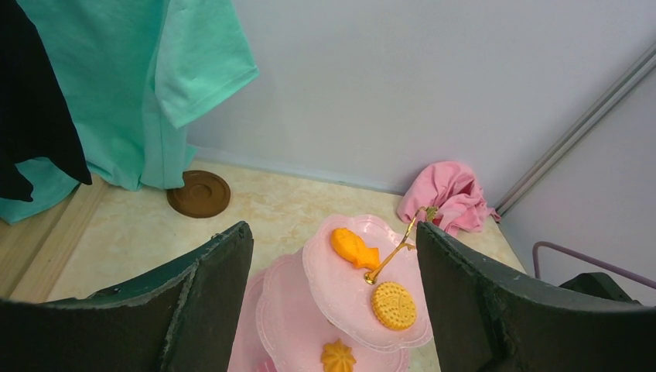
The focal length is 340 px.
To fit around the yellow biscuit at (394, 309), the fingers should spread 1.8 inches.
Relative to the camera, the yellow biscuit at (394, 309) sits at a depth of 12.7 inches.
